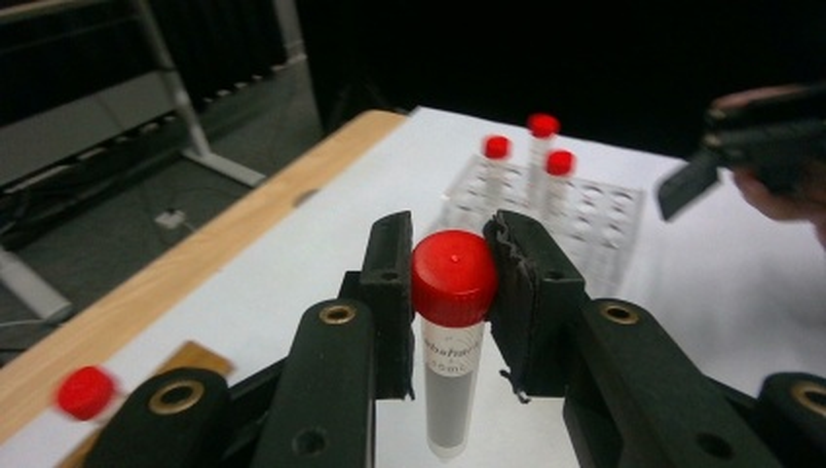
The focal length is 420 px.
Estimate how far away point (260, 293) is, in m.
0.39
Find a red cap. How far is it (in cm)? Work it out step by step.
Position in the image: (454, 268)
Edge pixels: (453, 231), (453, 326)
Size in pixels = 326 - 231 = 95 px
Actual size ≈ 2.0 cm
Depth = focal length × actual size / size in pixels = 420 × 2.0 / 95 = 8.8 cm
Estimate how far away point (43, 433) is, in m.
0.30
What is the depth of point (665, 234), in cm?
42.0
